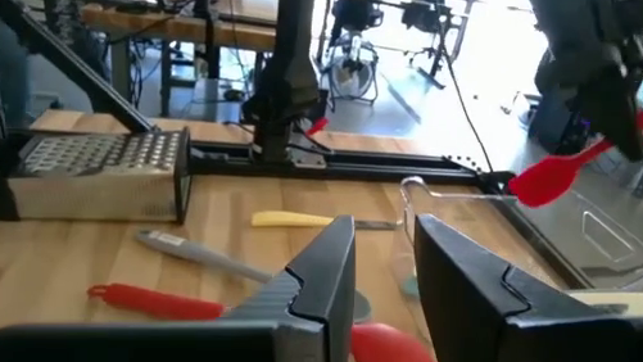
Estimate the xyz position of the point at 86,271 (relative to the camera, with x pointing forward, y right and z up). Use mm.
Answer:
(432, -231, -89)

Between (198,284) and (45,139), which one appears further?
(45,139)

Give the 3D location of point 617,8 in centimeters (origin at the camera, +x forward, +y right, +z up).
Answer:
(31.9, 24.4, 14.2)

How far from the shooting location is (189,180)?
57.7 cm

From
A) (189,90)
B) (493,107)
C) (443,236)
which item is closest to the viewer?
(443,236)

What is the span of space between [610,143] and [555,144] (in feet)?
11.430

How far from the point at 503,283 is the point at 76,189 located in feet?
1.651

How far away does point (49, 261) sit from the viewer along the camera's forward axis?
0.437 metres

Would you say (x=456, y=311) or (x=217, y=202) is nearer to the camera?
(x=456, y=311)

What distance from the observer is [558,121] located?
3325 mm

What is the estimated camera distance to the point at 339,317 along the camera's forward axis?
0.229 feet

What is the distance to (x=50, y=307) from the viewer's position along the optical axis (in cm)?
38.9

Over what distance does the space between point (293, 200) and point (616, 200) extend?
302.5 centimetres

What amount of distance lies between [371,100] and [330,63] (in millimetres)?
496

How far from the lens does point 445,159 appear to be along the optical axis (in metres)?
0.746

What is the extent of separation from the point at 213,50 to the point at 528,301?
1.618m

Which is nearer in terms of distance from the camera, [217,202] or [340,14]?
[217,202]

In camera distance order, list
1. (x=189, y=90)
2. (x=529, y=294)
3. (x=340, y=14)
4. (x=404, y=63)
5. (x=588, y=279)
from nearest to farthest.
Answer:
(x=529, y=294), (x=588, y=279), (x=189, y=90), (x=340, y=14), (x=404, y=63)

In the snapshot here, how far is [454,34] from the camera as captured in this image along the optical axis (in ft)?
15.497

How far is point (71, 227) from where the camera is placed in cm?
48.2

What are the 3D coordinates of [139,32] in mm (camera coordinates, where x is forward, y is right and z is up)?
(1478, -630, 517)

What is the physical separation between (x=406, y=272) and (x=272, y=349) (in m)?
0.484

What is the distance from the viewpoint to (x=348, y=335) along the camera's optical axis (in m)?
0.090
